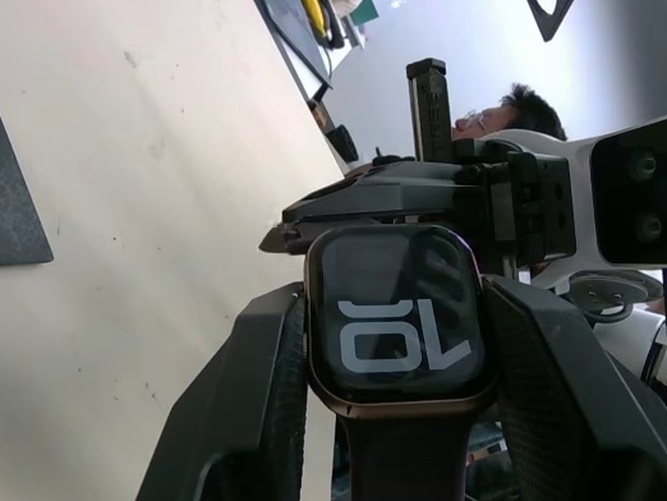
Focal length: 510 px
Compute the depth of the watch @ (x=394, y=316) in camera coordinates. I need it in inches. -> Roughly 3.6 inches.
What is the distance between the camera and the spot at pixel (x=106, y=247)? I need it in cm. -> It's about 21.3 centimetres away.
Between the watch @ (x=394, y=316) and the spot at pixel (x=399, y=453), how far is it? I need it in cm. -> I get 2.4 centimetres.
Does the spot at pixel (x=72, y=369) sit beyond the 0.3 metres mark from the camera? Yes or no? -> no
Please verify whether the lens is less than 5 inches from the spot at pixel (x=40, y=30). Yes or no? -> no
